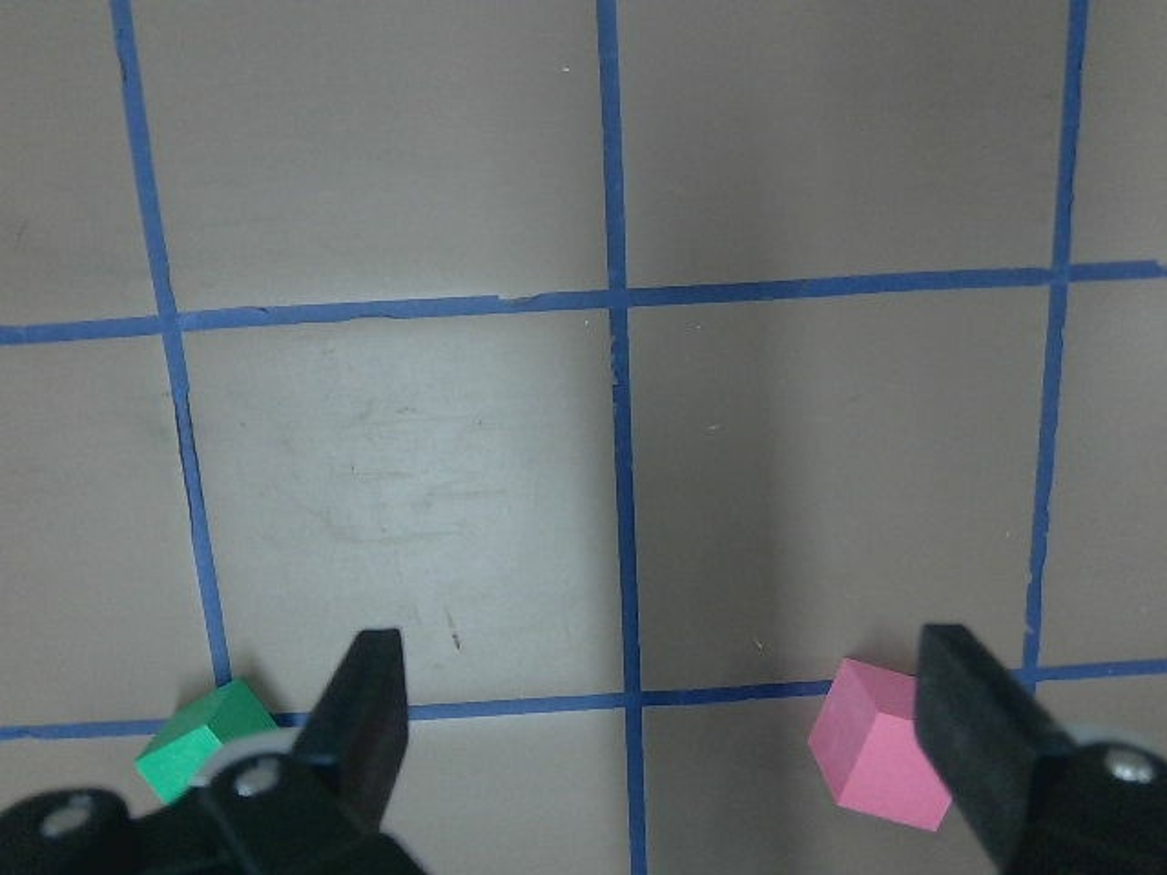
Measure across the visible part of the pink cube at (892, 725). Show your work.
Actual size ≈ 8.0 cm
Edge pixels: (868, 812), (907, 675)
Size in pixels = √((907 - 868)² + (812 - 675)²) = 142 px
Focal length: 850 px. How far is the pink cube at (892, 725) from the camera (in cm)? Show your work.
Distance from the camera = focal length × actual size / size in pixels = 850 × 8.0 / 142 = 47.9 cm
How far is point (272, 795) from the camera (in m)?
0.096
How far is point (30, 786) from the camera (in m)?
0.513
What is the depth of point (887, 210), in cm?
45.1
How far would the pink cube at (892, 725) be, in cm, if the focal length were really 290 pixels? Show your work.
Distance from the camera = focal length × actual size / size in pixels = 290 × 8.0 / 142 = 16.3 cm
